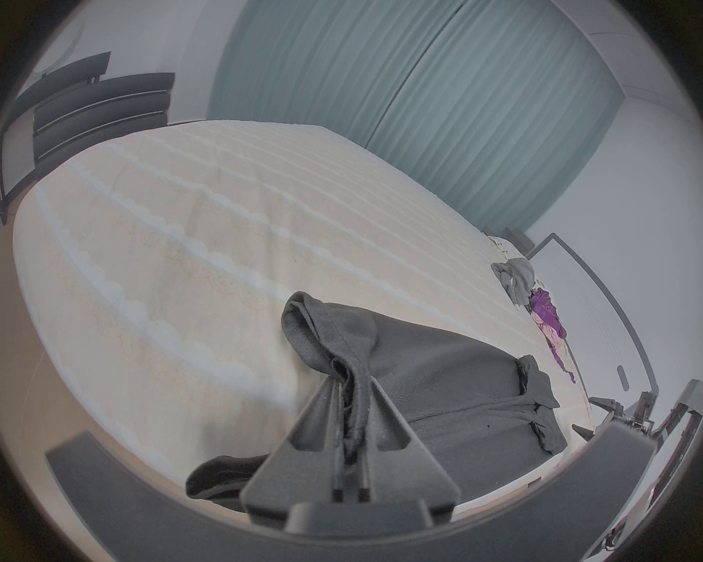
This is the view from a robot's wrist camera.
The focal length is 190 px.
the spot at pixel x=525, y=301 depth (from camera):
494 millimetres
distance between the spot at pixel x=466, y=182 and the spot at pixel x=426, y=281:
1572 millimetres
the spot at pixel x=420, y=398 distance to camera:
137 millimetres
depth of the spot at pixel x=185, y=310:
109 millimetres
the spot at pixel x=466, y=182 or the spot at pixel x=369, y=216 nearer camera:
the spot at pixel x=369, y=216
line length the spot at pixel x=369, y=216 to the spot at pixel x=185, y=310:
315 millimetres
